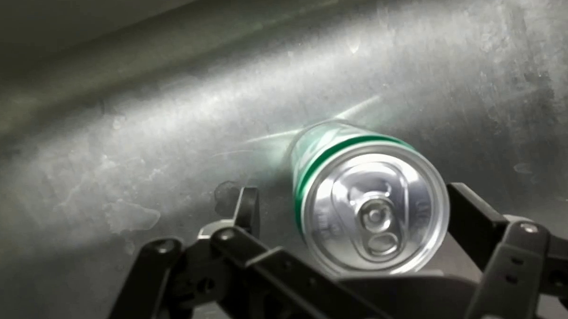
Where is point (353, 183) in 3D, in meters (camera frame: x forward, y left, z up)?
(0.135, -0.027, -0.009)

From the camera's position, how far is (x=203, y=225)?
222mm

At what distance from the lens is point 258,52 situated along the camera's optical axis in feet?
0.69

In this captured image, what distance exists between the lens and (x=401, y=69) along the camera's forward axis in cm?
21.5

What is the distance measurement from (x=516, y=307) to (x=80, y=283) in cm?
23.1

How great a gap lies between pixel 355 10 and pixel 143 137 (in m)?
0.15

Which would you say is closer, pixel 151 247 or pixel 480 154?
pixel 151 247

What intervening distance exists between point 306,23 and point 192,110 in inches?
3.42

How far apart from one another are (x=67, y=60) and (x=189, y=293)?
16.2 centimetres

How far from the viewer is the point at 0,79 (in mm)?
191

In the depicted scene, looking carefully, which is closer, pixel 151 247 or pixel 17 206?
pixel 151 247

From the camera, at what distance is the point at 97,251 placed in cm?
21.8

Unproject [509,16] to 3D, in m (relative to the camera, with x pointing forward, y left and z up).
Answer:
(0.211, -0.137, 0.087)

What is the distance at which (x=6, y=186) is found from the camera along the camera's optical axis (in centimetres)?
19.8

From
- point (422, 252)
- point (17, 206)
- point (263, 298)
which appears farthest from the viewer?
point (17, 206)

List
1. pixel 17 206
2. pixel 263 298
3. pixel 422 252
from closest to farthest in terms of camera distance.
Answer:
pixel 263 298
pixel 422 252
pixel 17 206

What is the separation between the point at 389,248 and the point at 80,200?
186 millimetres

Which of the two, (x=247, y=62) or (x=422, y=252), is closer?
(x=422, y=252)

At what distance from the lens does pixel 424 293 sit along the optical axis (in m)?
0.09

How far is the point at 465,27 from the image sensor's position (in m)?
0.21

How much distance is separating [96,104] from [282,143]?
0.374ft

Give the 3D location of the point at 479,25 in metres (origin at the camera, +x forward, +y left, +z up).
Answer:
(0.212, -0.119, 0.082)

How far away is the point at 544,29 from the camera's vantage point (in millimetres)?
212
